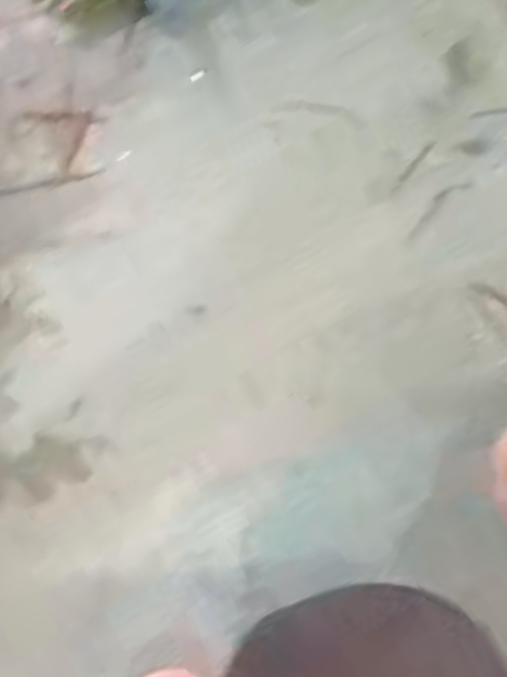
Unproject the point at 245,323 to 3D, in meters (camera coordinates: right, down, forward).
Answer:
(-0.008, -0.013, 0.717)

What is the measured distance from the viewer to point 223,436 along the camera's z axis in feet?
2.304

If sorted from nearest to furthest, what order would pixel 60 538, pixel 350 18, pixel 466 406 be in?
pixel 60 538, pixel 466 406, pixel 350 18

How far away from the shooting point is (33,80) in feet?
2.399

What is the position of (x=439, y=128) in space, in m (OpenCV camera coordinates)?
(0.167, -0.193, 0.799)

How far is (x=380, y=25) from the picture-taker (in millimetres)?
798

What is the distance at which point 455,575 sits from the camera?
2.331 feet

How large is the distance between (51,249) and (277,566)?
315 millimetres

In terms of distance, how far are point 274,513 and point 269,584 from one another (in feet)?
0.179

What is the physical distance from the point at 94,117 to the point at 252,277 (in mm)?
196

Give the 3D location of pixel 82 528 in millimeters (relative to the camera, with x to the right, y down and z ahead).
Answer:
(-132, 145, 652)

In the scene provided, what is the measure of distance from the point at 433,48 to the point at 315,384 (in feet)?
1.093

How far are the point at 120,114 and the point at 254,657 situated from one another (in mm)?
501

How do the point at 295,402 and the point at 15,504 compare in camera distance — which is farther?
the point at 295,402

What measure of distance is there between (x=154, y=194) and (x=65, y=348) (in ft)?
0.491

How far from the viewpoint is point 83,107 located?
0.730 meters

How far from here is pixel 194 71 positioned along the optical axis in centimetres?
72.9

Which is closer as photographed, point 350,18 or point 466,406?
point 466,406

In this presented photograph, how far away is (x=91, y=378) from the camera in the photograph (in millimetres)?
669

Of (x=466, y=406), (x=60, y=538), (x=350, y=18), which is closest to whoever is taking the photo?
(x=60, y=538)

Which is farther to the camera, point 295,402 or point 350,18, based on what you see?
point 350,18

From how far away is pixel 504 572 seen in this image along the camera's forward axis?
70.8 centimetres

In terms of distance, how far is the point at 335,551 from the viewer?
70.5 centimetres
